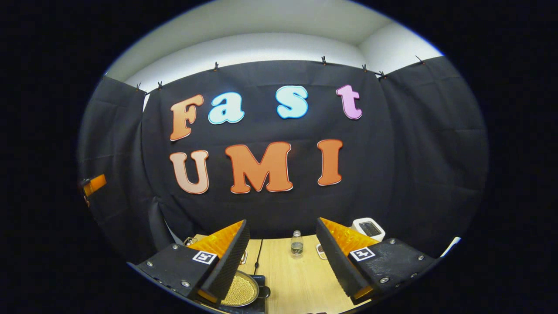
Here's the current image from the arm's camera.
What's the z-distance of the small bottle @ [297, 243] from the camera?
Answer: About 20.6 in
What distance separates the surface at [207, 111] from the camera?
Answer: About 28.2 in
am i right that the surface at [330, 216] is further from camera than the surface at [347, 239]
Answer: Yes
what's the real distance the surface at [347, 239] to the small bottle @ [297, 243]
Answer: About 22.0 in
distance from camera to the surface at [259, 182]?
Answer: About 29.6 in
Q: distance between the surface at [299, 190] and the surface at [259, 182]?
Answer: About 9.1 in
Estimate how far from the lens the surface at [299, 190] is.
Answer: About 30.2 in
